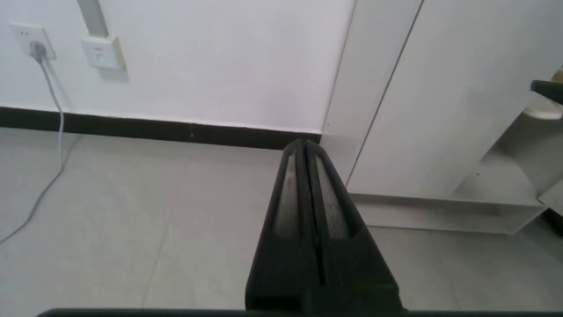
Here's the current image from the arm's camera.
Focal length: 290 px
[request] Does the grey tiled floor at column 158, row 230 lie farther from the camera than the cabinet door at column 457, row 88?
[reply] yep
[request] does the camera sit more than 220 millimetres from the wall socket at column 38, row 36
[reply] yep
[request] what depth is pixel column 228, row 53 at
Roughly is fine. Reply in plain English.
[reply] About 567 millimetres from the camera.
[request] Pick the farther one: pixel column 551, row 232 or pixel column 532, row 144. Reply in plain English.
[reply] Pixel column 551, row 232, by depth.
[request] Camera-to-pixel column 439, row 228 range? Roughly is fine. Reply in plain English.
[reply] It's about 634 millimetres away.
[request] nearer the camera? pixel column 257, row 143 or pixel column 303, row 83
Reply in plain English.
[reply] The nearer one is pixel column 303, row 83.
